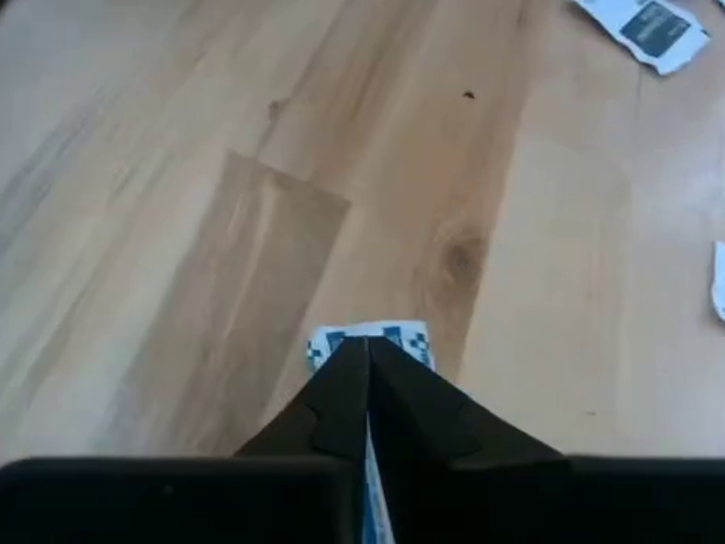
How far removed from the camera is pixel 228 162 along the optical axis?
14.5 cm

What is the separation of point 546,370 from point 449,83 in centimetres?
10.7

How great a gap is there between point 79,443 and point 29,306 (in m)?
0.04

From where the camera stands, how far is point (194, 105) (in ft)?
0.50

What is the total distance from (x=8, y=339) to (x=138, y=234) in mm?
40

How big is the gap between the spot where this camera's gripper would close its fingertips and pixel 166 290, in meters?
0.06

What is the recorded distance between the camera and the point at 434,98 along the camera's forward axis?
17.8cm

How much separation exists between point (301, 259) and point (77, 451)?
0.07 meters

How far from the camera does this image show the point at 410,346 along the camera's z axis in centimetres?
13.3

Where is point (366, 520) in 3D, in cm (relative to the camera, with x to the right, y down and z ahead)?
(0.1, 5.6, 11.0)

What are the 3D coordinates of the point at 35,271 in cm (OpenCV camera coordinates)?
(-8.3, 0.0, 11.7)

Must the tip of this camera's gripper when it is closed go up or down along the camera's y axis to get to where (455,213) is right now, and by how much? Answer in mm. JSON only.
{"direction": "up", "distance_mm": 38}

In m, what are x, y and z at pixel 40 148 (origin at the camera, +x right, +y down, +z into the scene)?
(-0.092, -0.035, 0.132)

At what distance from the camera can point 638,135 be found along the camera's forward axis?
195 mm

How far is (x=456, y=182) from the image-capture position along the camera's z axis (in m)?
0.16

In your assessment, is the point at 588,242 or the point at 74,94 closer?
the point at 74,94

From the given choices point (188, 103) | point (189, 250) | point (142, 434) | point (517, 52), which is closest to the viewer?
point (142, 434)

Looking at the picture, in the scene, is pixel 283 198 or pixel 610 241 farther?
pixel 610 241

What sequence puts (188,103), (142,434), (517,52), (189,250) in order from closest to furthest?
(142,434) < (189,250) < (188,103) < (517,52)

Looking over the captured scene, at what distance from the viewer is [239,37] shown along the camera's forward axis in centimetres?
16.9

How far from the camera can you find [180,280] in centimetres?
12.6

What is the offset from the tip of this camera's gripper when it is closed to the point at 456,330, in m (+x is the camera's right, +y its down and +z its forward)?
(0.025, -0.004, 0.029)

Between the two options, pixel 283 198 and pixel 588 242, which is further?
pixel 588 242

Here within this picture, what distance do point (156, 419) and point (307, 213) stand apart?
6.9cm

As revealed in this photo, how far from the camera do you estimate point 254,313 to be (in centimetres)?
12.7

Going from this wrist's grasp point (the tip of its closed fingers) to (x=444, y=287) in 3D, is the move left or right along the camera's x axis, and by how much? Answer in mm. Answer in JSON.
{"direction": "right", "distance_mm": 22}

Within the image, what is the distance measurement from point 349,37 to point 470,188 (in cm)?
7.4
